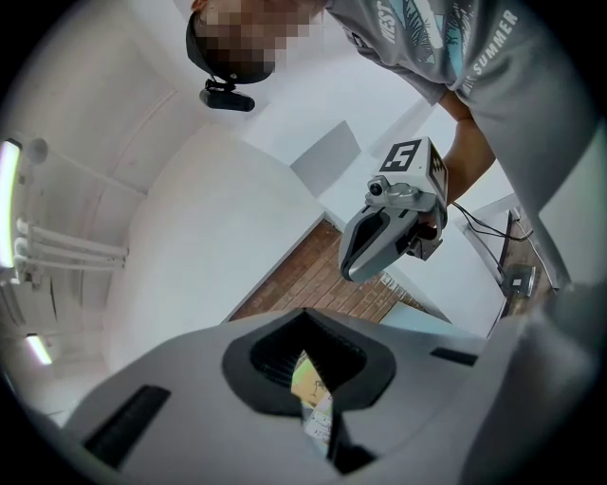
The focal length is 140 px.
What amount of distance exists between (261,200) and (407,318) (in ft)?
3.198

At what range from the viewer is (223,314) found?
2.355 ft

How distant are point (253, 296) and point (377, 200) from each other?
880mm

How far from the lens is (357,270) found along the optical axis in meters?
0.140

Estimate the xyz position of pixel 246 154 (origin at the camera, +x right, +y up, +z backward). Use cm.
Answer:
(-42.3, 62.4, -89.6)

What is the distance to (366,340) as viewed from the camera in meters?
0.062

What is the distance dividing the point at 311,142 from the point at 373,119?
62.3cm

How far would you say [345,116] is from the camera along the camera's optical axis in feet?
2.575

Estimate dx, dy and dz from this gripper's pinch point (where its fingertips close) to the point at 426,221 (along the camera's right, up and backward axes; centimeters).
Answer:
(13.6, 7.7, -2.9)

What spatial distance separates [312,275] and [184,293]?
2.915 feet

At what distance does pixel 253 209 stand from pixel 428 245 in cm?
81.7

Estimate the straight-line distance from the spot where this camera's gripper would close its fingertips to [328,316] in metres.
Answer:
0.018

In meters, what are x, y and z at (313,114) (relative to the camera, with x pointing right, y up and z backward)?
(0.045, 0.676, -0.610)

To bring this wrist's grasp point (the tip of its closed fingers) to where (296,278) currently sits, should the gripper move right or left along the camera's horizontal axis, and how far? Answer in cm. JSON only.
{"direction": "left", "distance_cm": 5.9}

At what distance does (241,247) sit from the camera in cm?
76.9

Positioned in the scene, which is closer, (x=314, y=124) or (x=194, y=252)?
(x=314, y=124)

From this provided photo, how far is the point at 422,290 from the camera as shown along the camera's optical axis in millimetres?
541

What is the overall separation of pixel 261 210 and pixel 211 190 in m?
0.461

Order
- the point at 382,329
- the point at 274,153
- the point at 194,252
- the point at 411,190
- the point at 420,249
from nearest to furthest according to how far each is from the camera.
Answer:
1. the point at 382,329
2. the point at 411,190
3. the point at 420,249
4. the point at 274,153
5. the point at 194,252

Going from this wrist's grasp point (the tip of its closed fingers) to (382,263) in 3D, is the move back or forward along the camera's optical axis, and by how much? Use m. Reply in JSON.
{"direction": "forward", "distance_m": 0.029}

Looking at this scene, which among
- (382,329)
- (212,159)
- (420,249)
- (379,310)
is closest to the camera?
(382,329)

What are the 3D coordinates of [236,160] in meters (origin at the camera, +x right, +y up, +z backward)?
(-0.497, 0.589, -0.903)

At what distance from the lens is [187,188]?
0.945 m

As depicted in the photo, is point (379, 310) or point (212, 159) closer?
point (379, 310)

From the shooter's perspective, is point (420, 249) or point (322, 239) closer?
point (420, 249)

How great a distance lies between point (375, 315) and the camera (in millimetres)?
722

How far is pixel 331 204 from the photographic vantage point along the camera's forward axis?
0.675 metres
